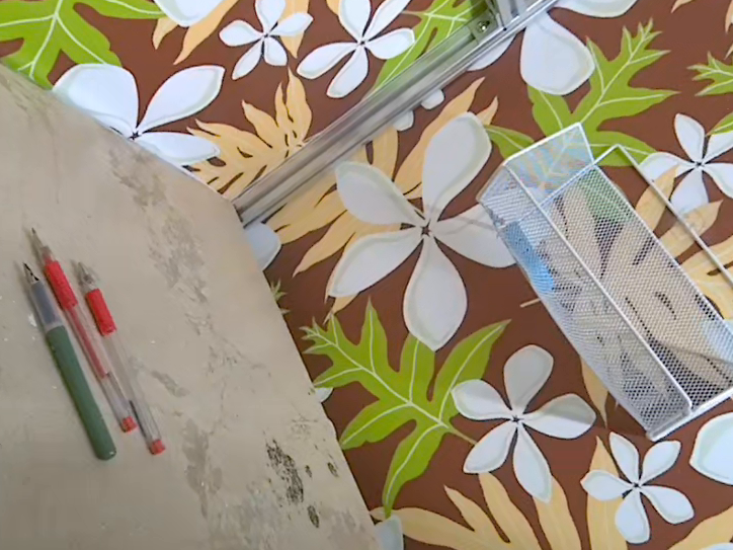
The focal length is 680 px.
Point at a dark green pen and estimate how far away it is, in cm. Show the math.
Location: (33, 282)
Opposite edges: (28, 264), (107, 458)
Size in pixels = √((107 - 28)² + (458 - 264)²) = 209 px
Real size ≈ 12.3 cm
Depth = focal length × real size / size in pixels = 680 × 12.3 / 209 = 40.0 cm
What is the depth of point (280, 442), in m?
0.621
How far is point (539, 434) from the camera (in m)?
0.725
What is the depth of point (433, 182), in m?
0.823
